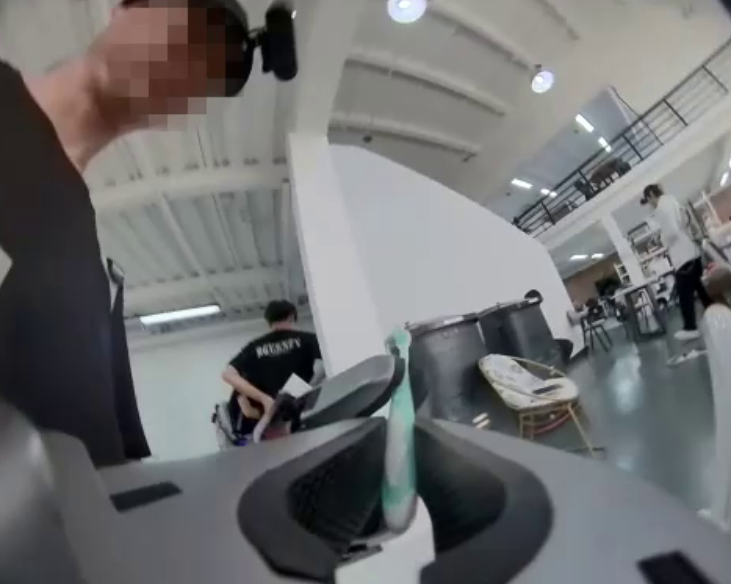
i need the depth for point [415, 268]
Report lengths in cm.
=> Depth: 217.5 cm.
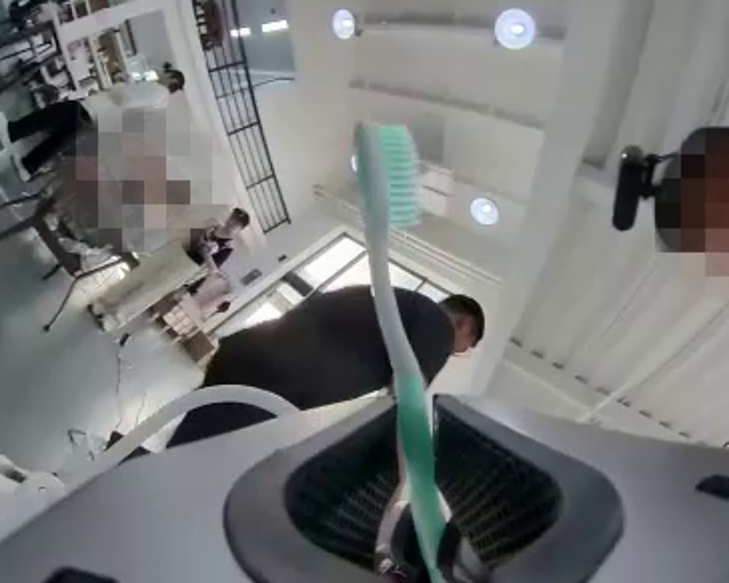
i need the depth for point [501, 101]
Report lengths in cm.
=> Depth: 404.0 cm.
